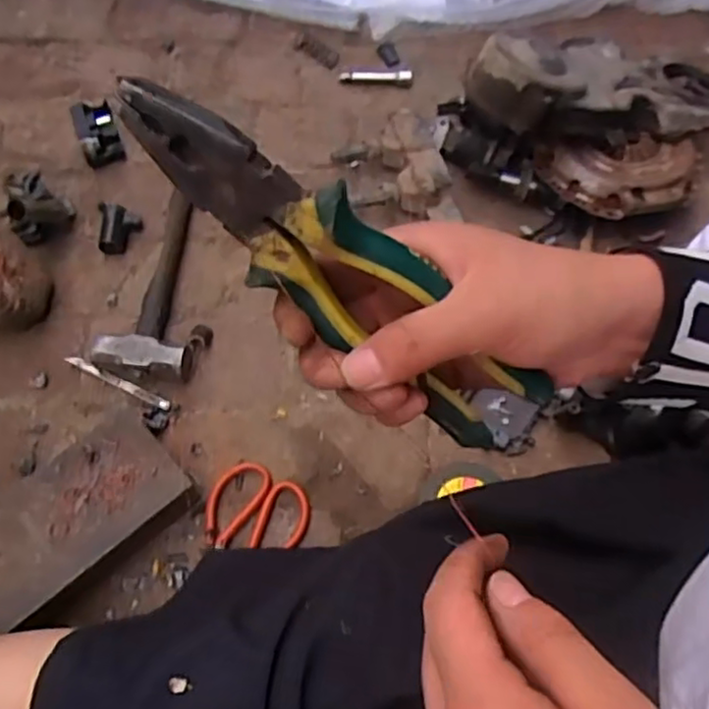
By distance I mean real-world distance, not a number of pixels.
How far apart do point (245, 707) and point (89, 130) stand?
0.755 m

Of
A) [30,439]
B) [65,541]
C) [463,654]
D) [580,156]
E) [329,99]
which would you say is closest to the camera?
[463,654]

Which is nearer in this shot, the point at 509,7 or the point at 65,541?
the point at 65,541

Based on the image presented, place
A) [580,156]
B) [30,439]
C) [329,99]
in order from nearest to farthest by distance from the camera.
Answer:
[30,439] → [580,156] → [329,99]

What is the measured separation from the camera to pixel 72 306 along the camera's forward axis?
83.4 centimetres

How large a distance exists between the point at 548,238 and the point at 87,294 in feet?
1.952

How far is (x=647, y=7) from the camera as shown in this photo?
109.4cm

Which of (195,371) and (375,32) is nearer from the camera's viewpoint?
(195,371)

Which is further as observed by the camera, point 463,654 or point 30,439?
point 30,439

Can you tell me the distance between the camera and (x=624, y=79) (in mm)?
892

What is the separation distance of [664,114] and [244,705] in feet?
2.709

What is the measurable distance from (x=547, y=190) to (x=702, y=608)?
0.708m

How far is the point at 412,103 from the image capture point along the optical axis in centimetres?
104.4

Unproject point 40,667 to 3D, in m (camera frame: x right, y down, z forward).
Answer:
(-0.232, 0.231, 0.511)

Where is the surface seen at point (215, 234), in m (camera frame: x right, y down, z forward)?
(-0.182, -0.158, 0.907)

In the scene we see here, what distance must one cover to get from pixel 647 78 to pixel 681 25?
0.853 feet

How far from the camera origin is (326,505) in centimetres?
76.1

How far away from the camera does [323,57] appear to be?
1.027 m

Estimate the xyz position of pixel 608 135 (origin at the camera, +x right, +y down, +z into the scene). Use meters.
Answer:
(0.309, -0.267, 0.840)

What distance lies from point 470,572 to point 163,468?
20.33 inches

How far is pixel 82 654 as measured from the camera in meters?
0.510

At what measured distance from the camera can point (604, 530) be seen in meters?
0.403

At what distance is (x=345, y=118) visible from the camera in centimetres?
100.2
